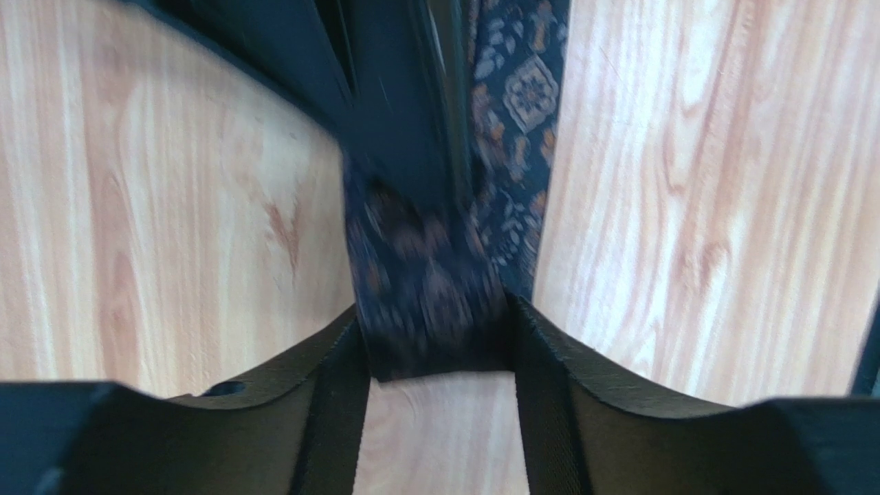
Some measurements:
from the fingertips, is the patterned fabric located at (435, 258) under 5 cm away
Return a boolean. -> True
